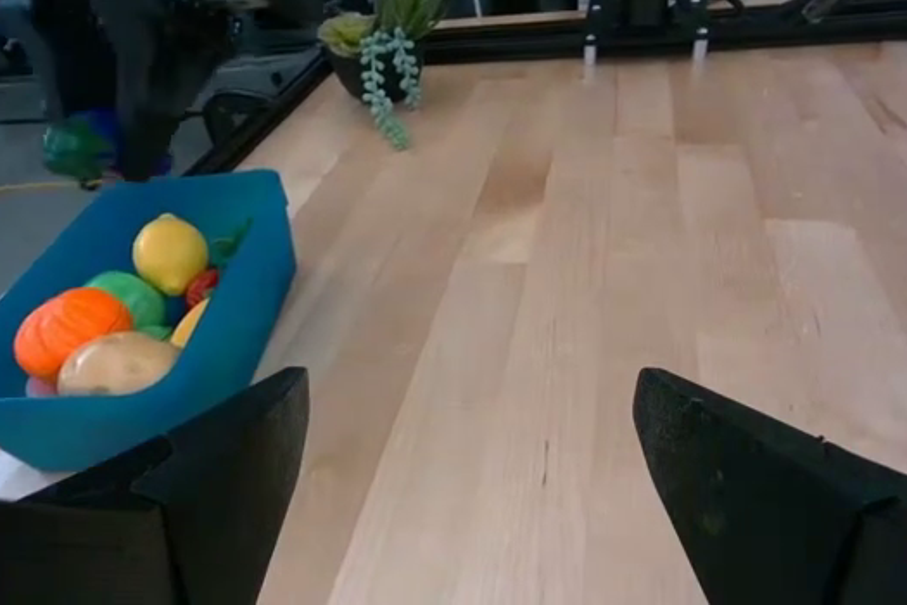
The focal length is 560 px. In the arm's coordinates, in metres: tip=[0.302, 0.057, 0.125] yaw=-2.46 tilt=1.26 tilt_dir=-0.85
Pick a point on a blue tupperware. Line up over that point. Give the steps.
Blue tupperware: pixel (241, 279)
Going straight down, the gripper lands: below the image
Error right in the image ≈ -0.119 m
Error up in the image ≈ 0.163 m
Image right, in the arm's axes = (cos(yaw), sin(yaw)) = (cos(-2.46), sin(-2.46)) = (-0.777, -0.630)
Image up, in the arm's axes = (-sin(yaw), cos(yaw)) = (0.630, -0.777)
Move = error right × image right + error up × image up = -0.119 × (-0.777, -0.630) + 0.163 × (0.630, -0.777) = (0.195, -0.052) m
New position = tip + move = (0.302, 0.057) + (0.195, -0.052) = (0.497, 0.005) m
Distance to move = √(0.195² + (-0.052)²) = 0.202 m
Lined up before the move (within 0.02 m)? 0.202 ≥ 0.02, so no
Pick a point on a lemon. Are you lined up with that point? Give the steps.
Lemon: pixel (171, 253)
Going straight down, the gripper lands: below the image
Error right in the image ≈ -0.176 m
Error up in the image ≈ 0.208 m
Image right, in the arm's axes = (cos(yaw), sin(yaw)) = (cos(-2.46), sin(-2.46)) = (-0.777, -0.630)
Image up, in the arm's axes = (-sin(yaw), cos(yaw)) = (0.630, -0.777)
Move = error right × image right + error up × image up = -0.176 × (-0.777, -0.630) + 0.208 × (0.630, -0.777) = (0.268, -0.051) m
New position = tip + move = (0.302, 0.057) + (0.268, -0.051) = (0.570, 0.006) m
Distance to move = √(0.268² + (-0.051)²) = 0.273 m
Lined up (within 0.02 m)? 0.273 ≥ 0.02, so no
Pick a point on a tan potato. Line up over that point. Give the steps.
Tan potato: pixel (121, 363)
Going straight down, the gripper lands: below the image
Error right in the image ≈ -0.153 m
Error up in the image ≈ 0.100 m
Image right, in the arm's axes = (cos(yaw), sin(yaw)) = (cos(-2.46), sin(-2.46)) = (-0.777, -0.630)
Image up, in the arm's axes = (-sin(yaw), cos(yaw)) = (0.630, -0.777)
Move = error right × image right + error up × image up = -0.153 × (-0.777, -0.630) + 0.100 × (0.630, -0.777) = (0.182, 0.019) m
New position = tip + move = (0.302, 0.057) + (0.182, 0.019) = (0.484, 0.076) m
Distance to move = √(0.182² + 0.019²) = 0.183 m
Lined up before the move (within 0.02 m)? 0.183 ≥ 0.02, so no
